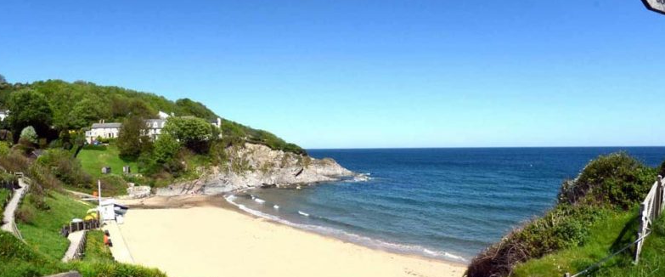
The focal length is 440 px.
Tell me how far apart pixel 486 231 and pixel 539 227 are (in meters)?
20.2

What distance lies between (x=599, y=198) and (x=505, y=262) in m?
4.17

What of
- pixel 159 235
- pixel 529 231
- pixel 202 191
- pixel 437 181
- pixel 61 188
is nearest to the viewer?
pixel 529 231

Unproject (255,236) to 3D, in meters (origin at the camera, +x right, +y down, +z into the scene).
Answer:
(-5.46, 6.96, 31.32)

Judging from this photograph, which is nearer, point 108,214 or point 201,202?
point 108,214

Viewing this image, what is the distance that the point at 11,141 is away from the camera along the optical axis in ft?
212

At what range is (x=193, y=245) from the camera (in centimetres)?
2829

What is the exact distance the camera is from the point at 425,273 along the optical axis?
71.5 ft

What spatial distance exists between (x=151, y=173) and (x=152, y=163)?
1805 millimetres

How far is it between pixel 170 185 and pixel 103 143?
20452 millimetres

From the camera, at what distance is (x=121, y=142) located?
62.7 metres

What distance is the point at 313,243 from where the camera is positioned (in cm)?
2907

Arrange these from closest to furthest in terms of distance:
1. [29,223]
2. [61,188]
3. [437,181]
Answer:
[29,223] < [61,188] < [437,181]

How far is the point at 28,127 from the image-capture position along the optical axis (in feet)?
210

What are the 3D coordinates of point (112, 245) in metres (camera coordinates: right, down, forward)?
(-12.28, 6.02, 24.86)

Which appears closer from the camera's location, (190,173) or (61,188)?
(61,188)

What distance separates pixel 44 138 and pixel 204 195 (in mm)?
30535

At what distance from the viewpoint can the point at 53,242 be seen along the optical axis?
19.5 metres

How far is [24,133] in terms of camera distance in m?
62.6

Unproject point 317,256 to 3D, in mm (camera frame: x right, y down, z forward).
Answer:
(-884, 6856, 25653)

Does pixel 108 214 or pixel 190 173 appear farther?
pixel 190 173

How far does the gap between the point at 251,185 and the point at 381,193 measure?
2009 cm

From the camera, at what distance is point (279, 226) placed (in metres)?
35.3
